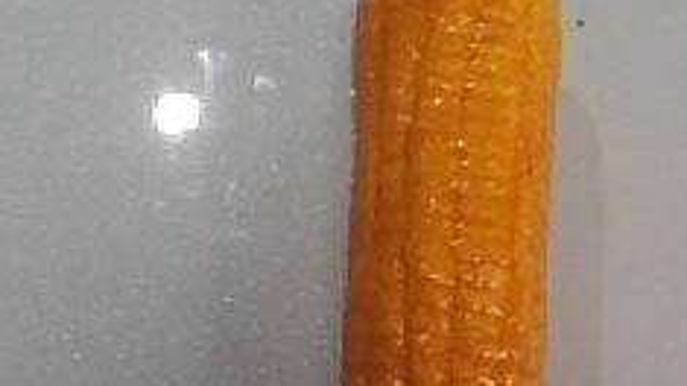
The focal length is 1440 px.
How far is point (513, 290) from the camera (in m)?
0.269
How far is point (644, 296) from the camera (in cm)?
30.4
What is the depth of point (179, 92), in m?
0.335
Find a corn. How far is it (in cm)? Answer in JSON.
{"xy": [460, 4], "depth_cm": 29.1}
